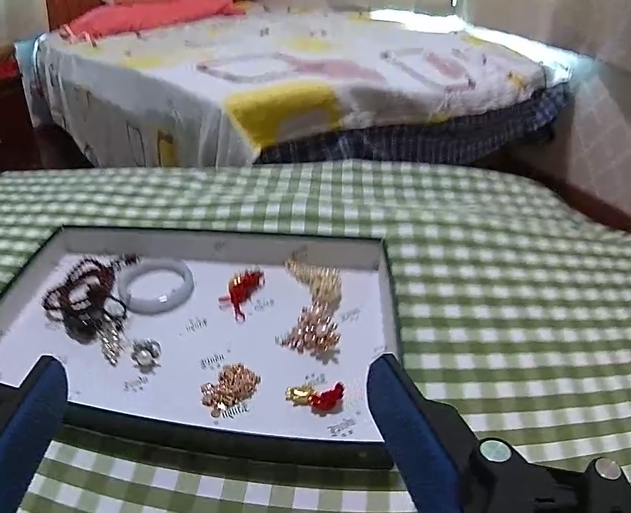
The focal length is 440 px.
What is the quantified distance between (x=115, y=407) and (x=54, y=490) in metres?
0.08

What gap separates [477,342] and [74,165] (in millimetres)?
1976

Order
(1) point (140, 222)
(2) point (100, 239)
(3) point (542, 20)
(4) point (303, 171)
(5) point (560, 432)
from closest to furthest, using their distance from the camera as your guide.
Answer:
(5) point (560, 432) < (2) point (100, 239) < (1) point (140, 222) < (4) point (303, 171) < (3) point (542, 20)

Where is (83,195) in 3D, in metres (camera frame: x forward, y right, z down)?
(0.524, -0.306, -0.082)

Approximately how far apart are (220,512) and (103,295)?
0.22 metres

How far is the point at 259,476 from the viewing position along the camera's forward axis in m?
0.24

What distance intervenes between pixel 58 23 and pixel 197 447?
100.34 inches

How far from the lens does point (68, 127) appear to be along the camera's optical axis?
159.6 cm

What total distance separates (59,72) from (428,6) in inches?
62.68

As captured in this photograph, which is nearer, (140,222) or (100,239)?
(100,239)

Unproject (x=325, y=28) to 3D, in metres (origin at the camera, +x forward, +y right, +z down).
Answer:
(1.513, 0.073, -0.856)

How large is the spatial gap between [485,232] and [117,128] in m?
0.95

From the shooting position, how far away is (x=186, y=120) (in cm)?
72.2

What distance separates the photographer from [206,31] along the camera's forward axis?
1.54 m

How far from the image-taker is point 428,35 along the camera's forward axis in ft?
4.79

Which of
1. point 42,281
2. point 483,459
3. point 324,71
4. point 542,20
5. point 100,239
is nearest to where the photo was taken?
point 483,459

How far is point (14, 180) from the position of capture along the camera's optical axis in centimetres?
62.5

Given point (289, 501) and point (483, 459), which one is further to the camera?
point (289, 501)

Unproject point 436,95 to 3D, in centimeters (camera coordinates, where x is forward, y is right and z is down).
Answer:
(95.3, 29.6, -36.5)

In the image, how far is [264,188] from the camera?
0.58m

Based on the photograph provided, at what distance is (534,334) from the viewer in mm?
352

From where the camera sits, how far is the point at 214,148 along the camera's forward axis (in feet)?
2.21

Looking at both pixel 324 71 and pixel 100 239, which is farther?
pixel 324 71
